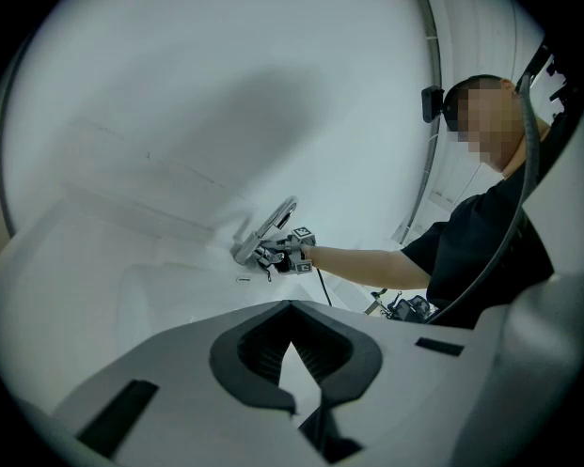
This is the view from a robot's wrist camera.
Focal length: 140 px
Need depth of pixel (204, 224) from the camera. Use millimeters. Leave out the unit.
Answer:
358
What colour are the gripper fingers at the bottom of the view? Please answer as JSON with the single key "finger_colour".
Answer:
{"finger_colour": "black"}
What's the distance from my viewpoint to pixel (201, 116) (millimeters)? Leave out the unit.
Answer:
217
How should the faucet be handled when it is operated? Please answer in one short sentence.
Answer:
Grip the faucet's handle gently and move it slowly, without forcing it.
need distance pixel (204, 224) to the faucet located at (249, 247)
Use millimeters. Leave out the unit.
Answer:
147
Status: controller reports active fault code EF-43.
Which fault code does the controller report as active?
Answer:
Fault code EF-43
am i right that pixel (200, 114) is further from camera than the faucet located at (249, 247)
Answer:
No.
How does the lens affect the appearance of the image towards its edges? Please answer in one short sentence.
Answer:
The wide-angle lens makes straight edges appear curved and leaves the corners dark.
